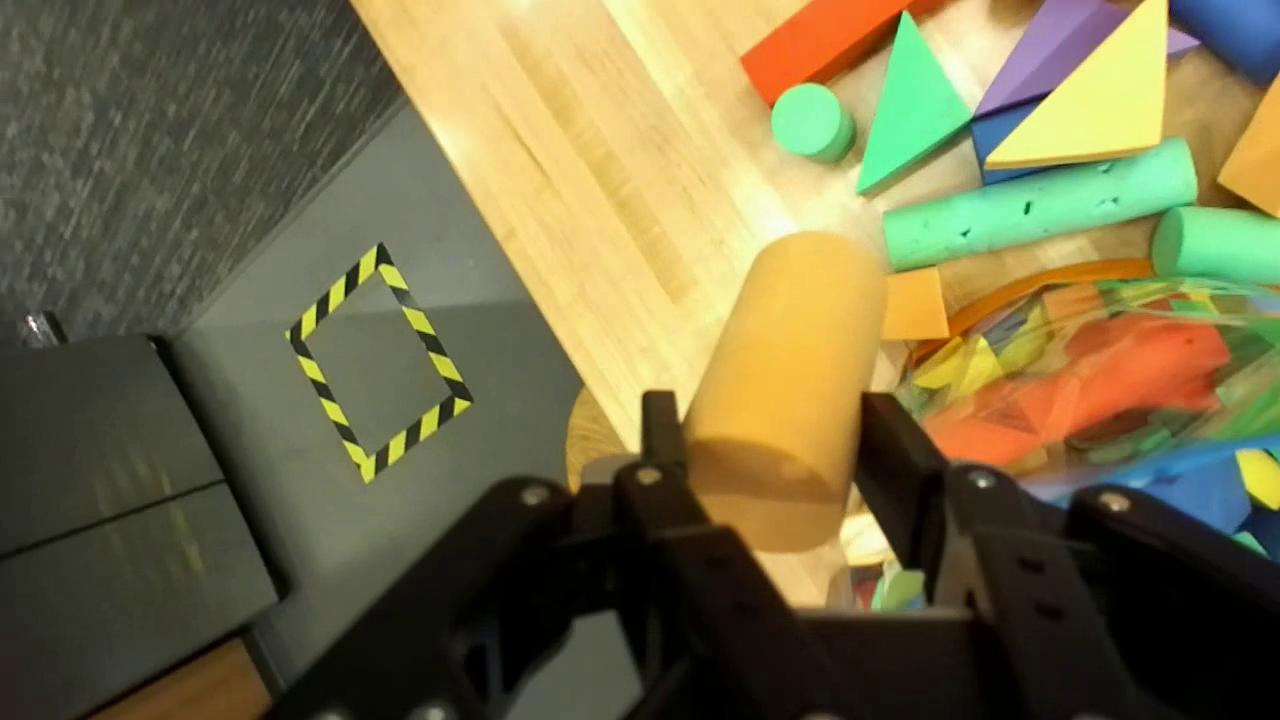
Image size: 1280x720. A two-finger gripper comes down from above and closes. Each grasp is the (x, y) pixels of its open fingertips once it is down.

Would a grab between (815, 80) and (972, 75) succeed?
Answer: No

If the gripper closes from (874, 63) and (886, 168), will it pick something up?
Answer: No

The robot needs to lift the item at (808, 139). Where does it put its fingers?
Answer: [[790, 169], [844, 78]]

